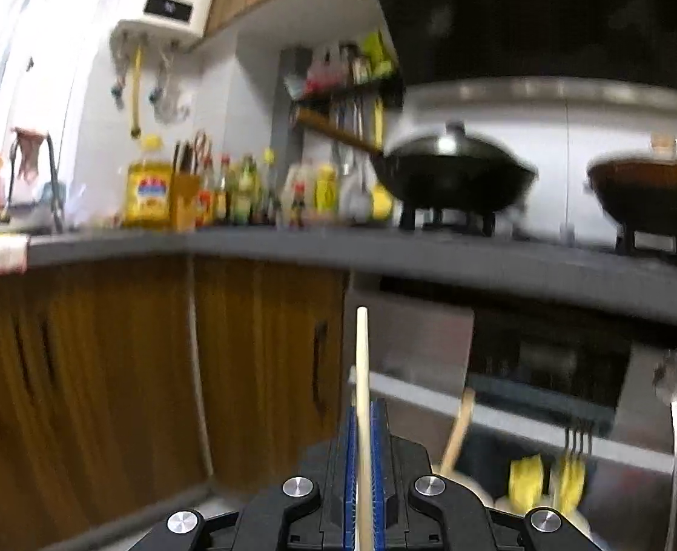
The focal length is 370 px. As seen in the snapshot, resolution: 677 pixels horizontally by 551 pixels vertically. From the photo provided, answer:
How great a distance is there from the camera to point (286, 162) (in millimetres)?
1295

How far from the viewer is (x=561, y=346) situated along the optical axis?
0.350 metres

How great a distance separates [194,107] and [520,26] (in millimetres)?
1170

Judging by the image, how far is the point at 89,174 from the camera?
1.029m

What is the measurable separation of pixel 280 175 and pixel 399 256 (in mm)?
942

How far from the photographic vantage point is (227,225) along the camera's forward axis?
43.76 inches

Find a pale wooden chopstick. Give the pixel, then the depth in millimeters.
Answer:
[363,358], 144 millimeters

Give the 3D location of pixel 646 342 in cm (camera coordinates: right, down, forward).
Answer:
(33.0, 6.1, 29.6)

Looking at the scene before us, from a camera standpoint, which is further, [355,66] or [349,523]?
[355,66]

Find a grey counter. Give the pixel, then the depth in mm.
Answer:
[426,252], 422 mm

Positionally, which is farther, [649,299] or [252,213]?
[252,213]

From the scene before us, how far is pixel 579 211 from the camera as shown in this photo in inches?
30.49

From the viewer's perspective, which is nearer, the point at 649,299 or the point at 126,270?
the point at 649,299

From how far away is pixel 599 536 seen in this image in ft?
0.968

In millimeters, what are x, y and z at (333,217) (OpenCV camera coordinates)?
(-17, -181, 1154)

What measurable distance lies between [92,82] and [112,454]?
1.194m

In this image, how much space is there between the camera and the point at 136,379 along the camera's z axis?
2.451 ft

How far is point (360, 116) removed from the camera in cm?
112.3

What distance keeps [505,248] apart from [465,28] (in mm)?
745

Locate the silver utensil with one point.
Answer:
(674,468)
